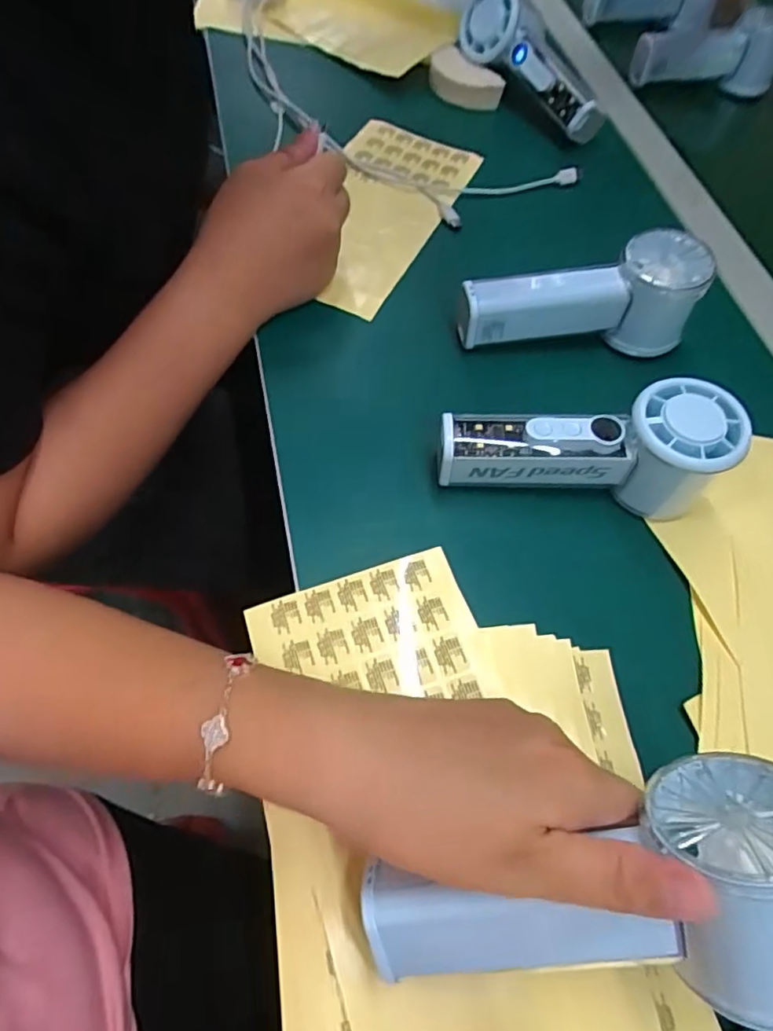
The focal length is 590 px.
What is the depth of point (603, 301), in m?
0.36
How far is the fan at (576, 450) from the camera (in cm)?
31.9
